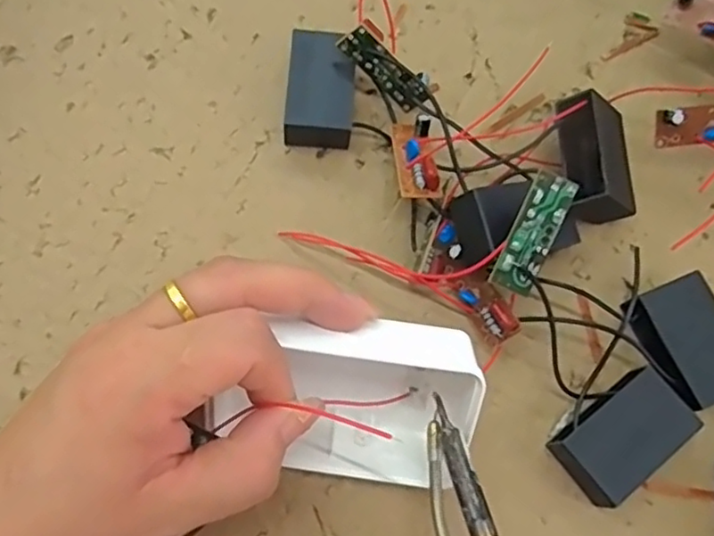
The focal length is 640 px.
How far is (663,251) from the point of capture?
0.277 m

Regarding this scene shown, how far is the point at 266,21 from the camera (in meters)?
0.295

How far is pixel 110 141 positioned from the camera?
0.270 meters

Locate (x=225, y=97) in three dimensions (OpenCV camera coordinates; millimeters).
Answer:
(-59, -75, 281)

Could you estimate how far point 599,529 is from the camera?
0.244 meters

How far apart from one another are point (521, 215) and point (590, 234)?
0.062 m

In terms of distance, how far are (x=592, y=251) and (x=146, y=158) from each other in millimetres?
194

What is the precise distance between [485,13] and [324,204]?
0.415ft

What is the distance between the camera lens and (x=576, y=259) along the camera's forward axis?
0.903 ft

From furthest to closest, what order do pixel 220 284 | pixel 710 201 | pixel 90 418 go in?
pixel 710 201 > pixel 220 284 > pixel 90 418

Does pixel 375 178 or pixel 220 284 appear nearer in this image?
pixel 220 284

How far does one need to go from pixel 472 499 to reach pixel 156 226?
16.1cm

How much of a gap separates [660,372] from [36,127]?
27.4 centimetres

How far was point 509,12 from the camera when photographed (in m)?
0.311

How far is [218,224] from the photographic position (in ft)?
0.866

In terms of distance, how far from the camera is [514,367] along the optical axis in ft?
0.849

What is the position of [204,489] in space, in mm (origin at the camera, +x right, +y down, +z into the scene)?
(-43, 63, 180)

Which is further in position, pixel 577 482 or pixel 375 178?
pixel 375 178

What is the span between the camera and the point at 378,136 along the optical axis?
28.4cm

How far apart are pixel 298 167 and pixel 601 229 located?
133 millimetres

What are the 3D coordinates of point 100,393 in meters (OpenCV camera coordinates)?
(-0.068, 0.033, 0.166)

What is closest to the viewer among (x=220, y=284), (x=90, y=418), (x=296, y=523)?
(x=90, y=418)

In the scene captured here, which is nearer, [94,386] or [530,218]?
[94,386]
